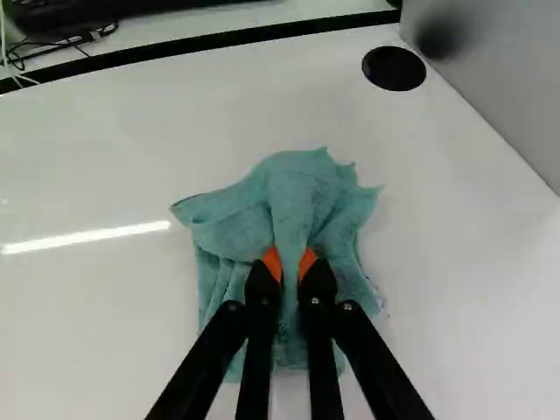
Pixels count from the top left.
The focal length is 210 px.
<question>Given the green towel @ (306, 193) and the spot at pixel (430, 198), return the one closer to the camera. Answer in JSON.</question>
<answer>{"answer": "green towel @ (306, 193)"}</answer>
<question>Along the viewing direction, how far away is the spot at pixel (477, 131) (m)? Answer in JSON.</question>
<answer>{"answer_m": 0.255}</answer>
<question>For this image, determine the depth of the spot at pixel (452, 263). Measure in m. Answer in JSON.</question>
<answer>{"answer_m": 0.202}</answer>
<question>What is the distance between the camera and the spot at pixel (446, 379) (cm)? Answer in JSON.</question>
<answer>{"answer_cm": 16.8}</answer>
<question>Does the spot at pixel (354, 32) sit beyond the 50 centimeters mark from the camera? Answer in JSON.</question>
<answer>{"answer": false}</answer>
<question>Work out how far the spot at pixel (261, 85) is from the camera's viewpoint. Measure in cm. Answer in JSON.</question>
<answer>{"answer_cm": 28.3}</answer>
